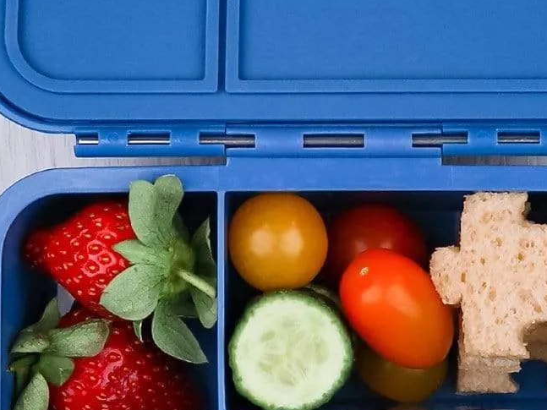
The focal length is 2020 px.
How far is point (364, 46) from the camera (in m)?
0.47
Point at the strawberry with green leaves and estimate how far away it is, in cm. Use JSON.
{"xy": [136, 264], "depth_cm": 46.7}
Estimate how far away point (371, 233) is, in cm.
48.8
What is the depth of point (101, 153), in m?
0.48
